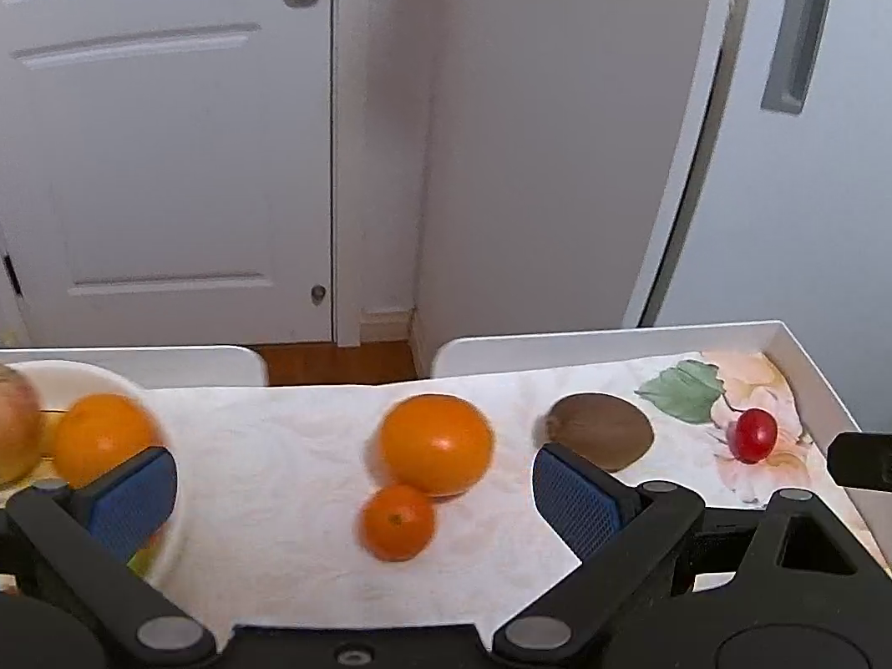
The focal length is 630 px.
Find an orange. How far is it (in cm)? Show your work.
Position in the image: (435, 440)
Opposite edges: (379, 445), (493, 445)
Apparent size = 493 − 379 = 114 px
Actual size ≈ 5.8 cm
Depth = focal length × actual size / apparent size = 630 × 5.8 / 114 = 32.1 cm
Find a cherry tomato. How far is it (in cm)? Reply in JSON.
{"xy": [755, 428], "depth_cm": 33.3}
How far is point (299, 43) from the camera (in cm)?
106.4
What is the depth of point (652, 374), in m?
0.389
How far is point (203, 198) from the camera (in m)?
1.250
